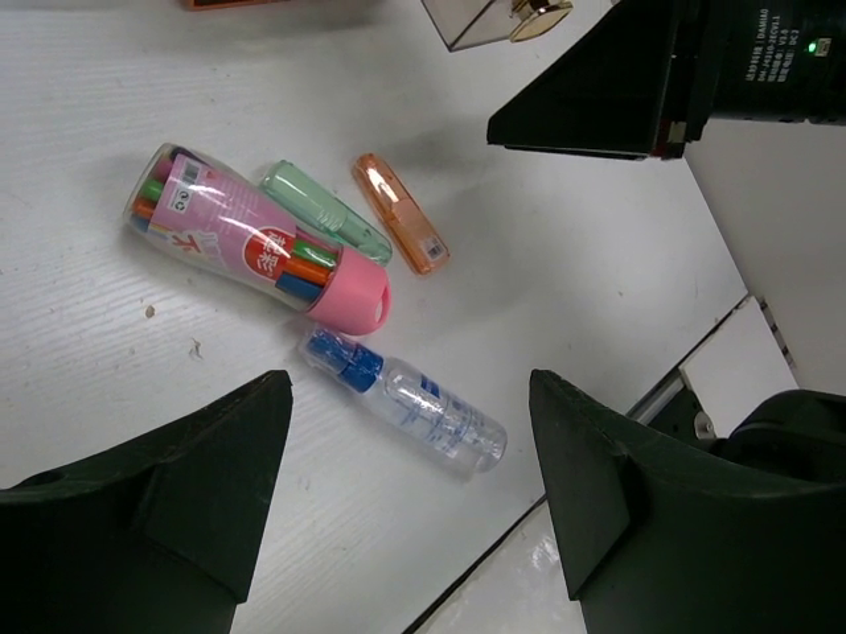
Fill the blank with right or left so the sentence is incorrect for the camera view: 'The gripper is not to the ___ of the green highlighter at pixel x=286, y=184.'
right
If the green highlighter at pixel x=286, y=184 were knocked straight sideways toward the closer of the photo's left and right edges, which edge would it head for, right or left?
left
